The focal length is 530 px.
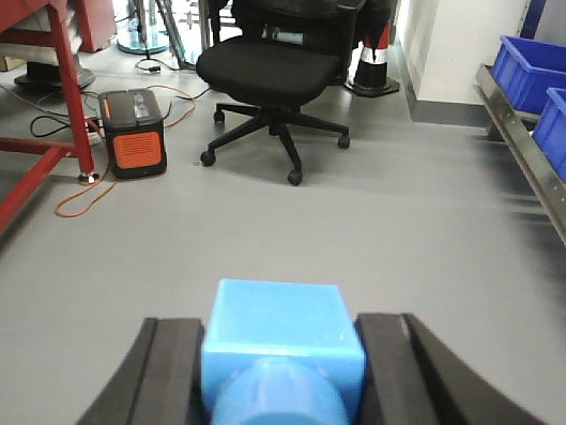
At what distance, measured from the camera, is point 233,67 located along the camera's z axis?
75.53 inches

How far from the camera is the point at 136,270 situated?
5.403 feet

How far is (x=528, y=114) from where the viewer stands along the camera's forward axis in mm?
1855

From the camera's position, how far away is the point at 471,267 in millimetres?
1740

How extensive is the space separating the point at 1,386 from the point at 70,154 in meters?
0.91

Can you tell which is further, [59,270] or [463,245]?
[463,245]

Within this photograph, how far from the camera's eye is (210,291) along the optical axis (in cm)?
158.4

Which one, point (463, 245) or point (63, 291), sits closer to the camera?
point (63, 291)

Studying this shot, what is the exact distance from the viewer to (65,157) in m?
2.12

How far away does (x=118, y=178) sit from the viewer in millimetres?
2028

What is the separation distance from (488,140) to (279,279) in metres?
1.32

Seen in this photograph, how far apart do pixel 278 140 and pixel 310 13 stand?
54.6 centimetres

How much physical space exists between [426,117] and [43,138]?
1.70m

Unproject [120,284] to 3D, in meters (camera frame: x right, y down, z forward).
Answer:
(-0.489, 0.216, 1.595)

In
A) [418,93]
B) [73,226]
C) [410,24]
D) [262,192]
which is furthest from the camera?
[410,24]

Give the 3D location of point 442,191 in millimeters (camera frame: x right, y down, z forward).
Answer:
(620, -84, 2078)

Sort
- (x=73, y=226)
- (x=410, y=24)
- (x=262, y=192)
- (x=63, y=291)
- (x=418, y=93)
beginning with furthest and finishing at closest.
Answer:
(x=410, y=24) → (x=418, y=93) → (x=262, y=192) → (x=73, y=226) → (x=63, y=291)

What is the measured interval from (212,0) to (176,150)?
607mm

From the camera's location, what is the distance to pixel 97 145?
2.21 m

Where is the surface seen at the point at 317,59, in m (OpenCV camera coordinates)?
(0.130, -0.585, 2.028)

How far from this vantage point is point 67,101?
71.04 inches

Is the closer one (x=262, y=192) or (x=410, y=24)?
(x=262, y=192)

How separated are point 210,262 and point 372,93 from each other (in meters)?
1.45
